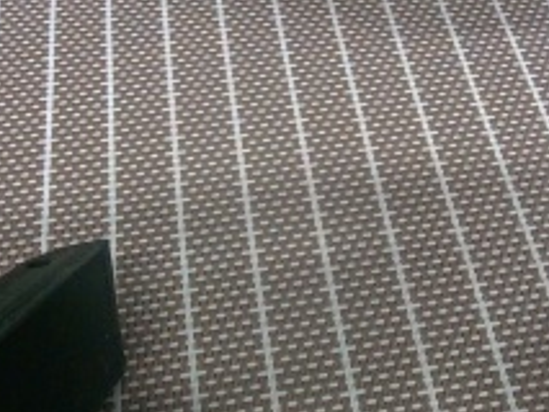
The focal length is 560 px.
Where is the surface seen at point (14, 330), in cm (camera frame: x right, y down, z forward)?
(-2.8, 1.4, 6.4)

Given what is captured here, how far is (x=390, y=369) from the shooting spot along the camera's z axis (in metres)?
0.09

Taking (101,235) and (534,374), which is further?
(101,235)

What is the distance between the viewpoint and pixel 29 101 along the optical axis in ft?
0.41

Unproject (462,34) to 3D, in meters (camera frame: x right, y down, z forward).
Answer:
(0.043, -0.039, 0.126)

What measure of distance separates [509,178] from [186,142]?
2.56 inches

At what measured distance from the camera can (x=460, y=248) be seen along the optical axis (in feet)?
0.33

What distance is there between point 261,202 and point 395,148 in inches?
1.15

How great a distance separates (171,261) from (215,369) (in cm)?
2.2

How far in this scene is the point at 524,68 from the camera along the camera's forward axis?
0.393ft

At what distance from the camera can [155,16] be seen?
13.6 centimetres

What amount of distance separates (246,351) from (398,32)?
3.14 inches

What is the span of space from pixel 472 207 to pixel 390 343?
0.104 feet

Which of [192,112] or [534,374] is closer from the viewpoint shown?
[534,374]

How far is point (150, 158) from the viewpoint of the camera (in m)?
0.12

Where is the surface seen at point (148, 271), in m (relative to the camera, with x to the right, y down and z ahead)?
(-0.022, 0.012, 0.104)

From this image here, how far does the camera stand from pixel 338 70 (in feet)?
0.41

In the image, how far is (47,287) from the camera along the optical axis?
0.235ft

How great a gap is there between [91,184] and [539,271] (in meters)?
0.09

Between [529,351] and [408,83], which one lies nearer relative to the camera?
[529,351]

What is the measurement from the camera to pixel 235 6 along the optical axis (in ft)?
0.45
